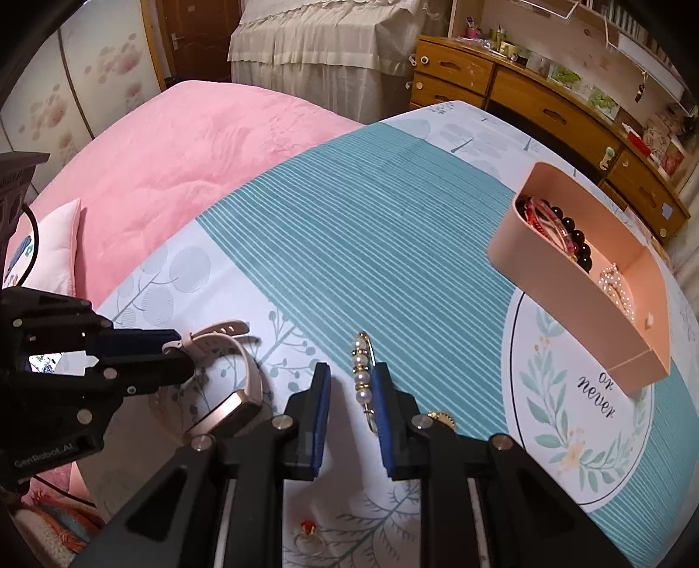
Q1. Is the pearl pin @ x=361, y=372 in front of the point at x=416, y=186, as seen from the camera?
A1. yes

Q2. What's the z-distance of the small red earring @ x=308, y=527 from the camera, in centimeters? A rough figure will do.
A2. 9 centimeters

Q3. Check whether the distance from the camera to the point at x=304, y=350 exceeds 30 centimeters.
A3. no

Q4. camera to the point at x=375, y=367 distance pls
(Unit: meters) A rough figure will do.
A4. 0.12 meters

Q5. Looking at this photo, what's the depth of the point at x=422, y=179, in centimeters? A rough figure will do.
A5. 21 centimeters

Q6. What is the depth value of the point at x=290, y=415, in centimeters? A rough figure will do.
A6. 8 centimeters

